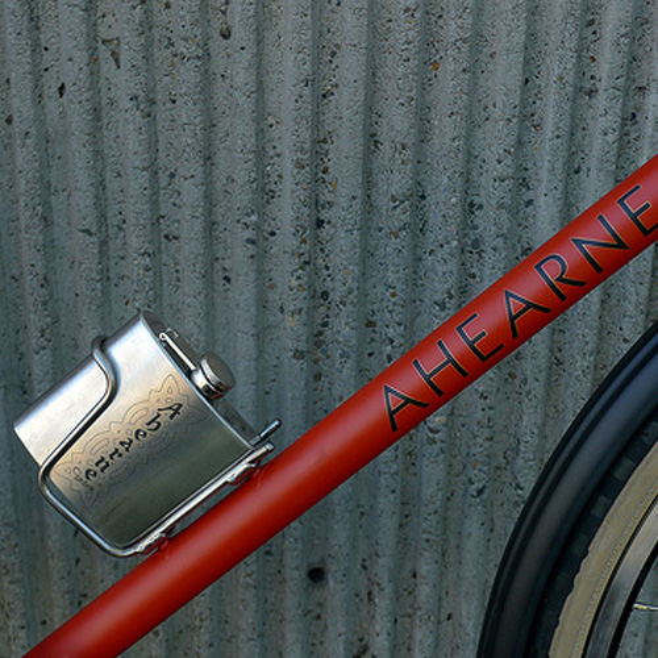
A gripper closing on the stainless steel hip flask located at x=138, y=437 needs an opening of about 92 mm.
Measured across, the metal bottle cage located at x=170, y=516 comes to 97 mm.
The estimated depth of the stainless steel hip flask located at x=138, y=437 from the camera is 559 mm.
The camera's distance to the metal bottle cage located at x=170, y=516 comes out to 577 mm.
